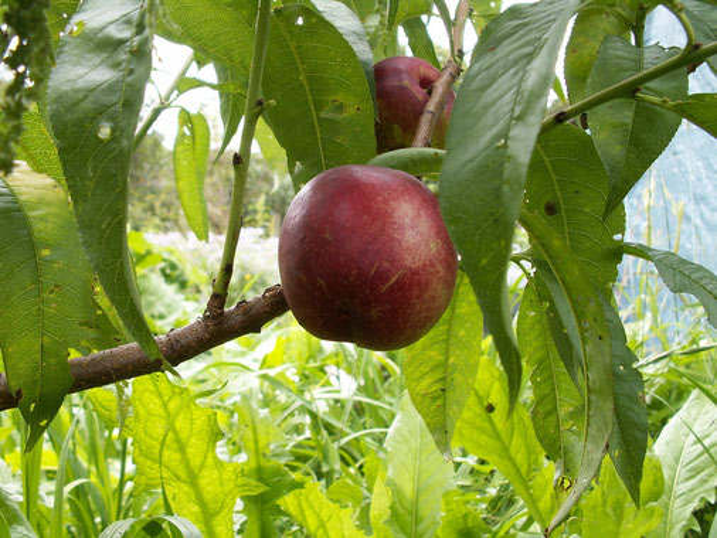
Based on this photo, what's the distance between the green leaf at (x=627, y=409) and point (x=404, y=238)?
0.114 metres
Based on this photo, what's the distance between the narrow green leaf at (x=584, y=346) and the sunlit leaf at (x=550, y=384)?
0.112 metres
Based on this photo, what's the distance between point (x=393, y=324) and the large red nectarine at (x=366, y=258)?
0.028 metres
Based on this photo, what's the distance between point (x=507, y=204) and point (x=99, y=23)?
0.140 metres
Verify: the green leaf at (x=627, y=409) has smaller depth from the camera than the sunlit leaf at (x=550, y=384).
yes
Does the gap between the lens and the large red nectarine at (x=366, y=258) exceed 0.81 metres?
no
